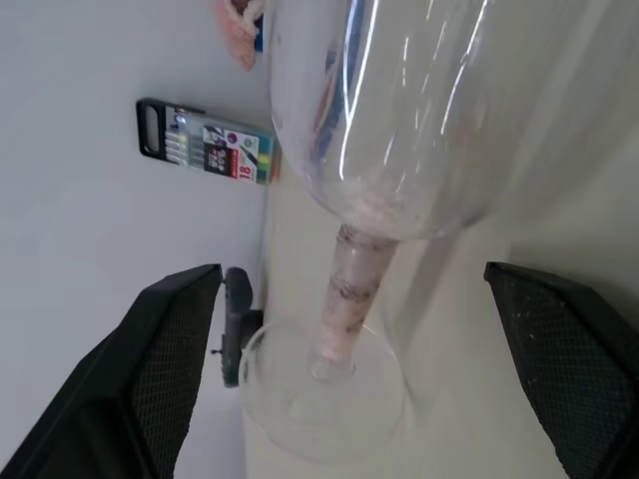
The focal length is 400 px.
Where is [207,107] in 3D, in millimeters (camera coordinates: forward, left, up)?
(552, 153, 189)

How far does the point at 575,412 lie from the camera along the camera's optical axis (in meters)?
0.067

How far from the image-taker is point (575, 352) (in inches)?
2.63

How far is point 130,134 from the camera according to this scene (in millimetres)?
553

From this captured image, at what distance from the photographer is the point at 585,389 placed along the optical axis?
64 millimetres

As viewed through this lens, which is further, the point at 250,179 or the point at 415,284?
the point at 250,179

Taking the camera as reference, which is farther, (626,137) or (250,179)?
(250,179)

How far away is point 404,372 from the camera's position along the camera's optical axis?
0.154m

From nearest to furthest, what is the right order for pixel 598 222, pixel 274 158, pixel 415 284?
pixel 598 222 → pixel 415 284 → pixel 274 158

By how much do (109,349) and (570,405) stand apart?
79 millimetres

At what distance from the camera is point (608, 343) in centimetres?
6.1

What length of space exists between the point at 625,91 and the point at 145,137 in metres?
0.568

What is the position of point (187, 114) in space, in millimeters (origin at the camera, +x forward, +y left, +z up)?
(518, 170, 168)

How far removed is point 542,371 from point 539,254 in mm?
29

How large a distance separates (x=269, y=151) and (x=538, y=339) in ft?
1.520

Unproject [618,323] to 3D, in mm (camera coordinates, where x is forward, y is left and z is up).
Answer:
(64, -51, -14)

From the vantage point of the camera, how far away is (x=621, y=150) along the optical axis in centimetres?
7.4

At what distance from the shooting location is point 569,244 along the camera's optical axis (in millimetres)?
85

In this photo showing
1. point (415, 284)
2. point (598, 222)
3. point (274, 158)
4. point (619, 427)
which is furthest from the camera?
point (274, 158)

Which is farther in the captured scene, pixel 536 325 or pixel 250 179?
pixel 250 179

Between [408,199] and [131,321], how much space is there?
5.7 cm

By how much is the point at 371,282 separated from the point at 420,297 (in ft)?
0.147

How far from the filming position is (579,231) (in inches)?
3.24
